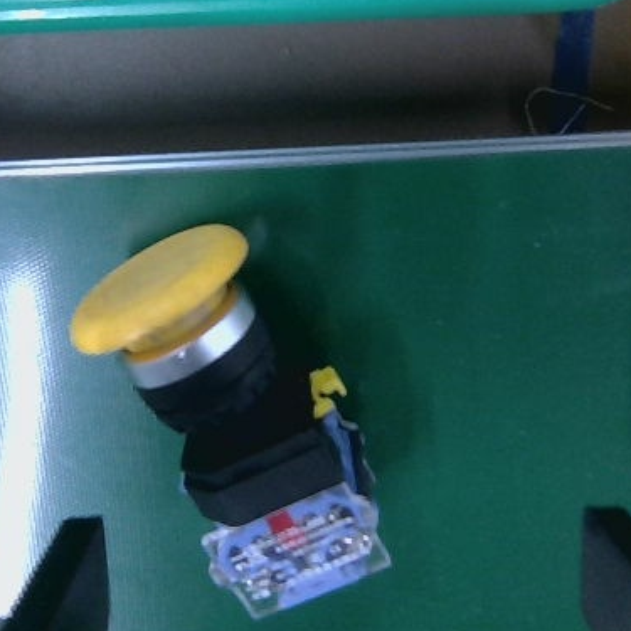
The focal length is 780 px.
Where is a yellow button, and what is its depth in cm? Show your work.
Position in the image: (170, 285)
Edges: (71, 338), (245, 251)
Size in pixels = sqrt((245 - 71)^2 + (338 - 251)^2) = 195 px
True size ≈ 4.0 cm
Depth = focal length * true size / size in pixels = 780 * 4.0 / 195 = 16.0 cm
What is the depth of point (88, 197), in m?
0.173
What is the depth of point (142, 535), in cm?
19.3
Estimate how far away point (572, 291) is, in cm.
17.2
